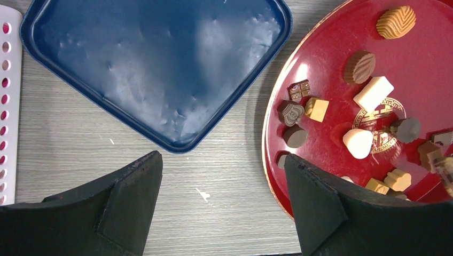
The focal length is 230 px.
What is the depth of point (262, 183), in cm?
28.5
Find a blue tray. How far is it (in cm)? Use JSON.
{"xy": [164, 58], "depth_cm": 22.5}
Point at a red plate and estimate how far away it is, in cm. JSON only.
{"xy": [414, 57], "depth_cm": 25.5}
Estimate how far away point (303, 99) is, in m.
0.253
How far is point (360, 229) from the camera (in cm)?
6.5
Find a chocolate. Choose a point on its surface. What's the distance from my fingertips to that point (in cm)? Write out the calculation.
Where the fingertips would meet: pixel (222, 157), depth: about 14.9 cm
Chocolate: pixel (360, 65), depth: about 23.5 cm
Forward = object depth - fingertip depth = 23.5 - 14.9 = 8.6 cm
Right of the fingertips: about 14.0 cm
Down from the fingertips: about -8.4 cm
Straight-line distance = sqrt(forward^2 + right^2 + down^2) = sqrt(8.6^2 + 14.0^2 + (-8.4)^2) = 18.5 cm
